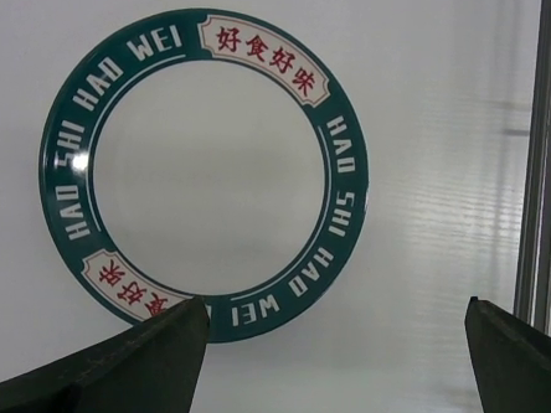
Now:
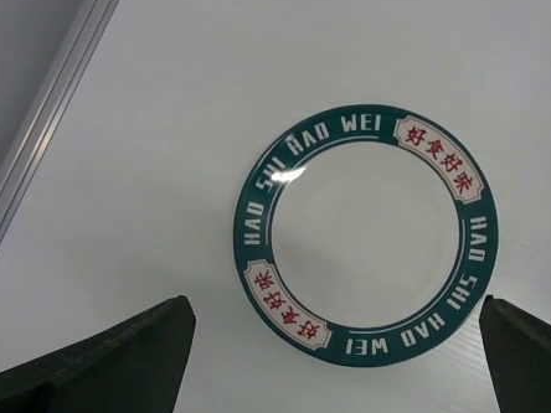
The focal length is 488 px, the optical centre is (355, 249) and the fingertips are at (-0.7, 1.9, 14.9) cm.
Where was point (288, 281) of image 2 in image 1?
[140, 265]
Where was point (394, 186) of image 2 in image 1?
[224, 111]
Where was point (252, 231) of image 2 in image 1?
[74, 221]
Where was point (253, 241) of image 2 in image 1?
[81, 232]
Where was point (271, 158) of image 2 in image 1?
[60, 123]
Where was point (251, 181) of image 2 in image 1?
[47, 161]
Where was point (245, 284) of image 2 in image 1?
[88, 286]
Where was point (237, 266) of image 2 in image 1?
[70, 268]
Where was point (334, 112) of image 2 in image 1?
[115, 39]
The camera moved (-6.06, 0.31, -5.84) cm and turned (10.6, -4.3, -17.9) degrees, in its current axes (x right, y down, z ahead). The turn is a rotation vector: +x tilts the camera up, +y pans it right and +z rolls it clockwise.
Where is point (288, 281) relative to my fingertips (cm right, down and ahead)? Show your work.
Same point in image 1: (140, 265)
Lens distortion: small
Without the rotation = (140, 265) rotated by (-10.6, 4.3, 17.9) degrees = (171, 293)
Disparity in x = 171 - 288 = -117 px
Pixels from centre = 171 - 355 = -184 px
Depth = (focal length * move right - pixels from centre * move ahead) / disparity = (488 * (-6.06) - (-184) * (-5.84)) / (-117) = (-2957.28 - 1074.56) / (-117) = -4031.84 / (-117) = 34.5 cm
Right of the camera = (x - centre x) * depth / focal length = (288 - 355) * 34.5 / 488 = -4.7 cm
Down from the camera = (y - centre y) * depth / focal length = (281 - 249) * 34.5 / 488 = 2.3 cm
From the fingertips = (right, down, depth) - fingertips = (-4.7, 2.3, 34.5) - (-0.7, 1.9, 14.9) = (-4.0, 0.4, 19.6) cm
Between the fingers? no
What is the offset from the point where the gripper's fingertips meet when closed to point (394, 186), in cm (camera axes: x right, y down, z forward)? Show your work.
Same point in image 1: (224, 111)
Lens distortion: small
Without the rotation = (224, 111) rotated by (-10.6, 4.3, 17.9) degrees = (299, 179)
Disparity in x = 299 - 394 = -95 px
Pixels from centre = 299 - 355 = -56 px
Depth = (focal length * move right - pixels from centre * move ahead) / disparity = (488 * (-6.06) - (-56) * (-5.84)) / (-95) = (-2957.28 - 327.04) / (-95) = -3284.32 / (-95) = 34.6 cm
Right of the camera = (x - centre x) * depth / focal length = (394 - 355) * 34.6 / 488 = 2.8 cm
Down from the camera = (y - centre y) * depth / focal length = (186 - 249) * 34.6 / 488 = -4.5 cm
From the fingertips = (right, down, depth) - fingertips = (2.8, -4.5, 34.6) - (-0.7, 1.9, 14.9) = (3.5, -6.4, 19.7) cm
Between the fingers? no
